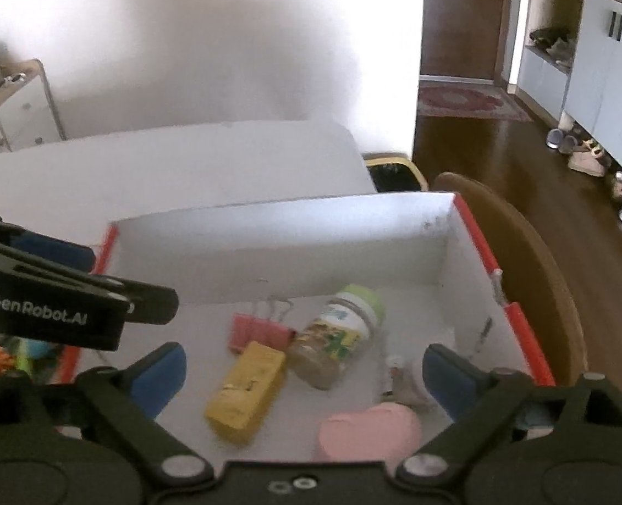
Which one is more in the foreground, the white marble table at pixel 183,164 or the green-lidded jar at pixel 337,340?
the green-lidded jar
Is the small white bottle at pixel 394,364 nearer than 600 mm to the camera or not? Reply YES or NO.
YES
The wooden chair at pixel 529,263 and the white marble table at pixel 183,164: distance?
~469 mm
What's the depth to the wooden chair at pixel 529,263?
~365 mm
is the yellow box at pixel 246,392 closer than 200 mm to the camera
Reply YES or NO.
NO
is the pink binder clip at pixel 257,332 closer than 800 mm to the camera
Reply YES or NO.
YES
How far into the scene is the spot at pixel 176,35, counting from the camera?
~1108 mm
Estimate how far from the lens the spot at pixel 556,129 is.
~2056 mm
